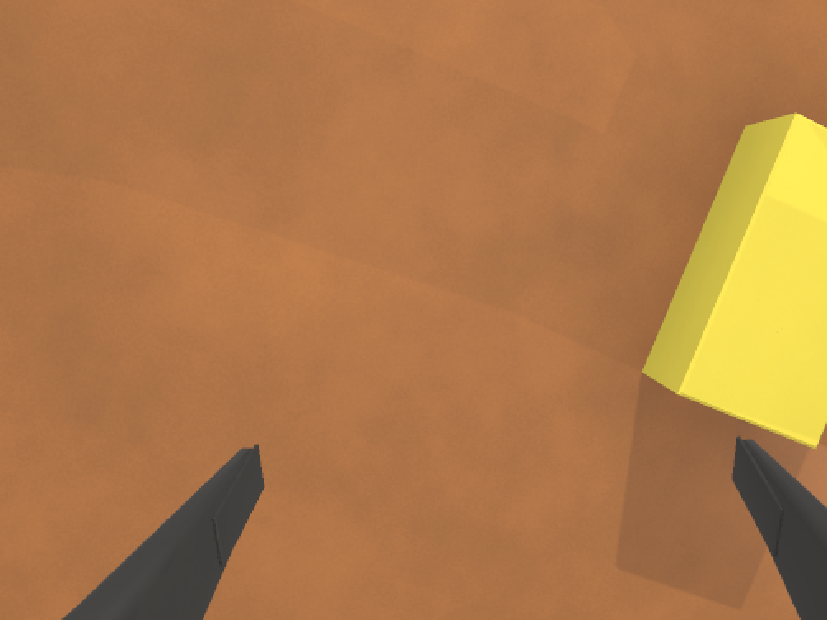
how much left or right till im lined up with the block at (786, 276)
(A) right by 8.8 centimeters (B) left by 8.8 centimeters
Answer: A
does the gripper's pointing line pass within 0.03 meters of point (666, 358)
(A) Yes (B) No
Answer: B
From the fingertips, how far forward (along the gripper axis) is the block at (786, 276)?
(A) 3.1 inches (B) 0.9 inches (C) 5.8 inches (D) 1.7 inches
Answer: A
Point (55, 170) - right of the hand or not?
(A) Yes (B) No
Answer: B
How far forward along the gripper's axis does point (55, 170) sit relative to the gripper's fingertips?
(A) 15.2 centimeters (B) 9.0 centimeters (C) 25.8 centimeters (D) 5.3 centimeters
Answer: B
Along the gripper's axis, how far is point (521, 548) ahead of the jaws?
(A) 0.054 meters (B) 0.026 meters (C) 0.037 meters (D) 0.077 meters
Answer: D
